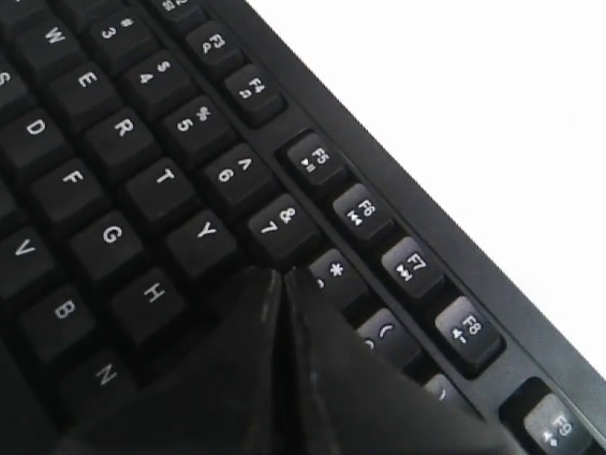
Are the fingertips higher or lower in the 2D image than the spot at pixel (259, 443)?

higher

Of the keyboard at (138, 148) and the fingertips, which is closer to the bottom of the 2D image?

the fingertips

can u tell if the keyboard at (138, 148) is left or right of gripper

left

